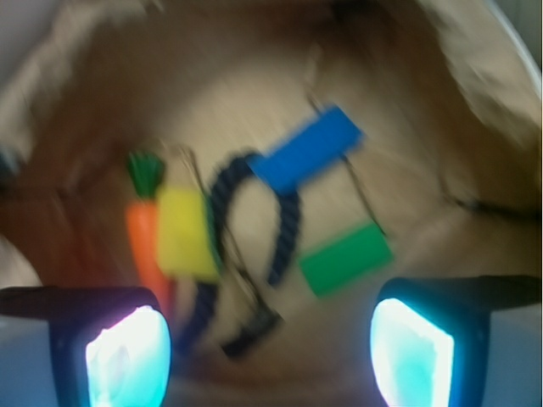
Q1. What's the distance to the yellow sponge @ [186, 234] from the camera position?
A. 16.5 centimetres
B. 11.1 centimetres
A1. A. 16.5 centimetres

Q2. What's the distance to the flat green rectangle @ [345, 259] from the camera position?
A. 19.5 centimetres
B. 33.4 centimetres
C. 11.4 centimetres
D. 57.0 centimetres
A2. A. 19.5 centimetres

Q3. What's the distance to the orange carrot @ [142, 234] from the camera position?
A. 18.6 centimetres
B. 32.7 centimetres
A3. A. 18.6 centimetres

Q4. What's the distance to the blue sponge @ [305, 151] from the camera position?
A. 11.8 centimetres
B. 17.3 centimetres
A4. B. 17.3 centimetres

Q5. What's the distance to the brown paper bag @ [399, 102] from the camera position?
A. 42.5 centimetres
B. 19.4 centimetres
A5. B. 19.4 centimetres

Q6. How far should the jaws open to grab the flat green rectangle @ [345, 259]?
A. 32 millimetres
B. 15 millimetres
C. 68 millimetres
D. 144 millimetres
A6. A. 32 millimetres

